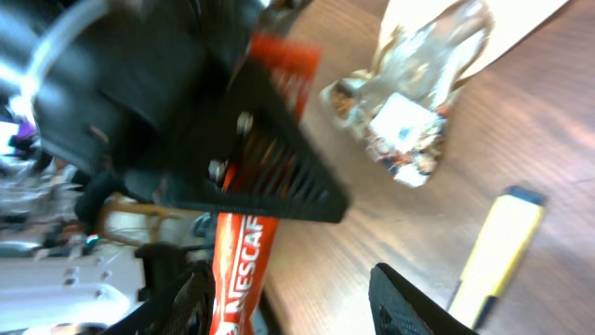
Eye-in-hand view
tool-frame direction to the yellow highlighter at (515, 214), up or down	down
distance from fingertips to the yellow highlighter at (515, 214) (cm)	20
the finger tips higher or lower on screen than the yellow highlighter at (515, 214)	lower
